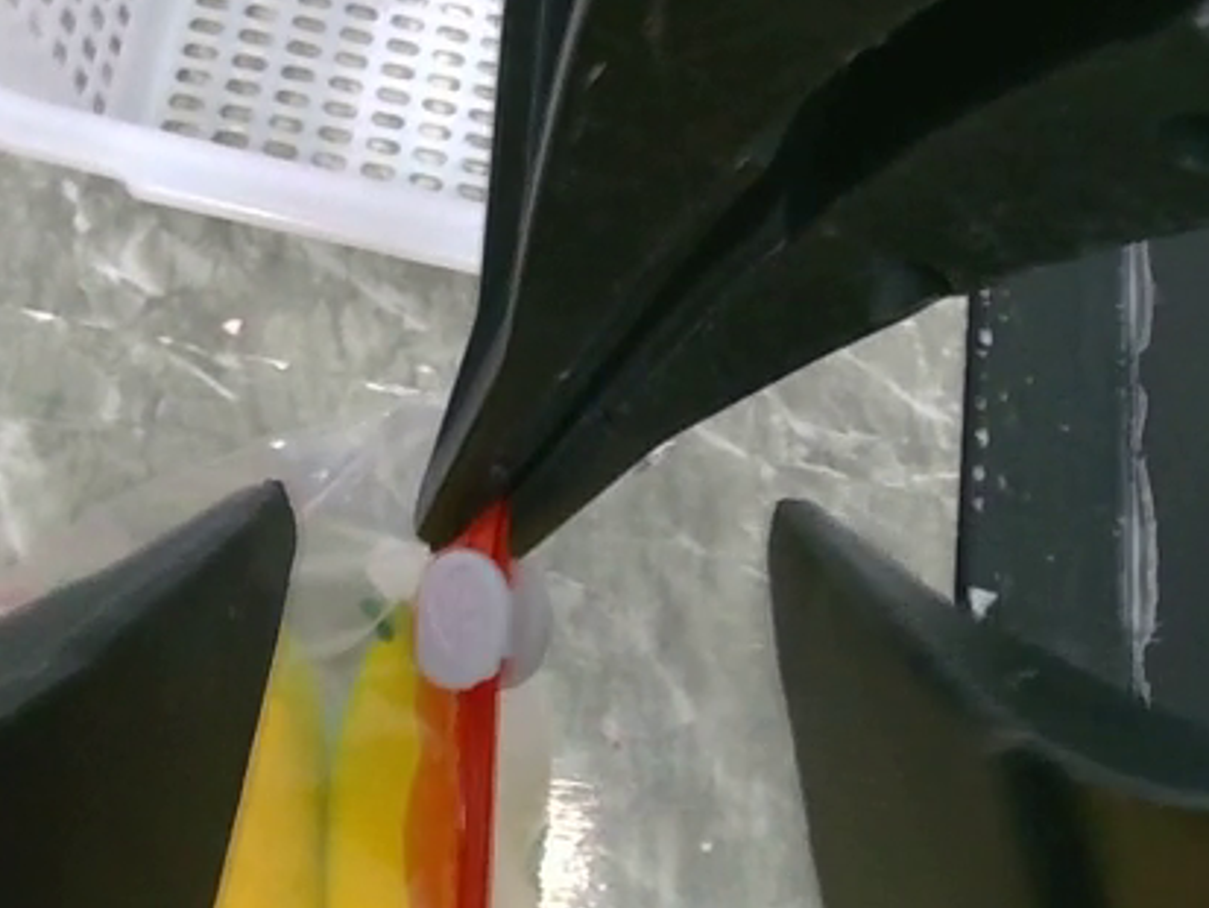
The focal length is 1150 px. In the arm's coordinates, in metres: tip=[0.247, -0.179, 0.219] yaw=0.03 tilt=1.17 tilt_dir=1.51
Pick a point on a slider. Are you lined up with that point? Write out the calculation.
Slider: pixel (469, 622)
Going straight down, the gripper lands at: (527, 515)
Error right in the image ≈ -0.008 m
Error up in the image ≈ -0.015 m
Image right, in the arm's axes = (cos(yaw), sin(yaw)) = (cos(0.03), sin(0.03)) = (1.000, 0.030)
Image up, in the arm's axes = (-sin(yaw), cos(yaw)) = (-0.030, 1.000)
Move = error right × image right + error up × image up = -0.008 × (1.000, 0.030) + (-0.015) × (-0.030, 1.000) = (-0.008, -0.015) m
Target = tip + move = (0.247, -0.179) + (-0.008, -0.015) = (0.239, -0.194) m
Distance to move = √((-0.008)² + (-0.015)²) = 0.017 m
Lined up (within 0.02 m)? 0.017 < 0.02, so yes
